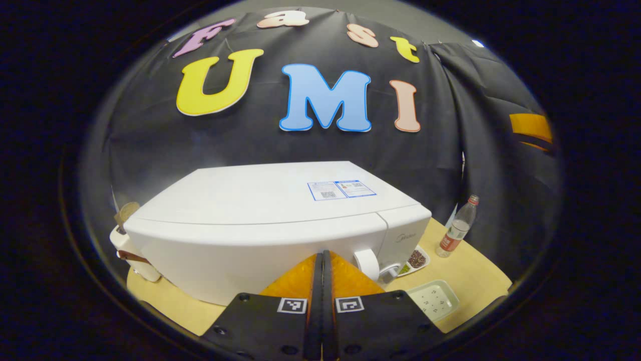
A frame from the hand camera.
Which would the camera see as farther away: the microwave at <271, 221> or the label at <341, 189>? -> The label.
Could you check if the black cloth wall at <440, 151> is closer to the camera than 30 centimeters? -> Nope.
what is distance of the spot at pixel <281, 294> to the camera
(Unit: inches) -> 2.9 inches.
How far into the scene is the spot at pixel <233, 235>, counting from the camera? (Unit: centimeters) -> 12.4 centimeters.
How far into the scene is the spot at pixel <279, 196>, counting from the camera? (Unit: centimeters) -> 20.6 centimeters.
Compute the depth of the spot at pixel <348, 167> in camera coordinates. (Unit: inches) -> 13.7 inches.
